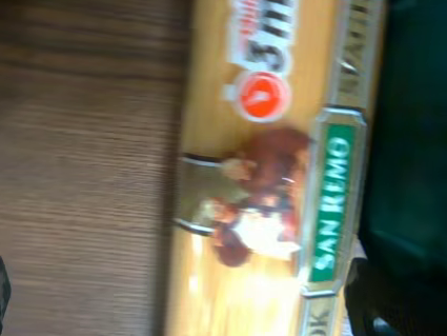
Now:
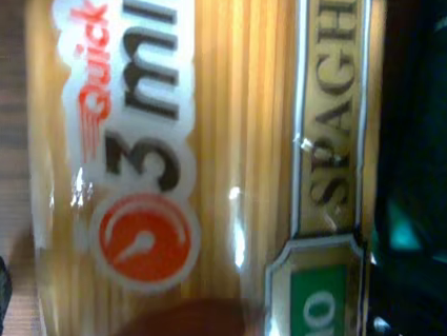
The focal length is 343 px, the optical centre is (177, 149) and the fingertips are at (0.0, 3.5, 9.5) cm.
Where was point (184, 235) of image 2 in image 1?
[281, 96]
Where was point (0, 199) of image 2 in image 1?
[150, 90]
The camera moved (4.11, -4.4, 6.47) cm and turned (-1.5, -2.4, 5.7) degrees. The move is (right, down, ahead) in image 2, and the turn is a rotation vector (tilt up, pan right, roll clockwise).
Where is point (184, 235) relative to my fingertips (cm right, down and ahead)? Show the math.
Match in image 1: (281, 96)
Lens distortion: small
Without the rotation = (281, 96) rotated by (1.5, 2.4, -5.7) degrees = (291, 75)
Shift in y = 75 - 235 = -160 px
Pixels from centre = 75 - 149 = -74 px
Depth = (focal length * move down - pixels from centre * move ahead) / shift = (343 * (-4.4) - (-74) * 6.47) / (-160) = (-1509.2 - (-478.78)) / (-160) = -1030.42 / (-160) = 6.4 cm
Right of the camera = (x - centre x) * depth / focal length = (184 - 177) * 6.4 / 343 = 0.1 cm
Down from the camera = (y - centre y) * depth / focal length = (235 - 149) * 6.4 / 343 = 1.6 cm
From the fingertips = (right, down, depth) - fingertips = (0.1, 1.6, 6.4) - (0.0, 3.5, 9.5) = (0.1, -1.9, -3.1) cm
Between the fingers? no
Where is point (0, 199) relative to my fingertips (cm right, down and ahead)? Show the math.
Match in image 1: (150, 90)
Lens distortion: small
Without the rotation = (150, 90) rotated by (1.5, 2.4, -5.7) degrees = (158, 83)
Shift in x = 158 - 0 = 158 px
Pixels from centre = 158 - 177 = -19 px
Depth = (focal length * move right - pixels from centre * move ahead) / shift = (343 * 4.11 - (-19) * 6.47) / 158 = (1409.73 - (-122.93)) / 158 = 1532.66 / 158 = 9.7 cm
Right of the camera = (x - centre x) * depth / focal length = (0 - 177) * 9.7 / 343 = -5.0 cm
Down from the camera = (y - centre y) * depth / focal length = (199 - 149) * 9.7 / 343 = 1.4 cm
From the fingertips = (right, down, depth) - fingertips = (-5.0, 1.4, 9.7) - (0.0, 3.5, 9.5) = (-5.0, -2.1, 0.2) cm
Between the fingers? no
